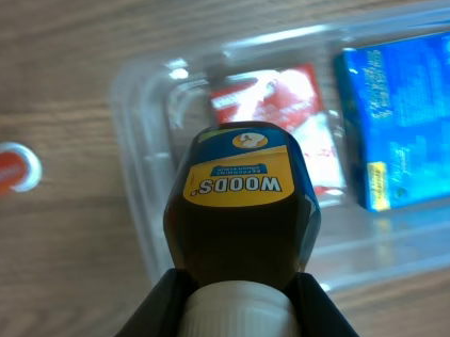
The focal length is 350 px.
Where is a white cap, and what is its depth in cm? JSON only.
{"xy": [238, 324], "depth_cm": 7.1}
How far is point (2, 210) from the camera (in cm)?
26.1
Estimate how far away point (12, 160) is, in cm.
23.6
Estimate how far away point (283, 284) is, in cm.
8.4
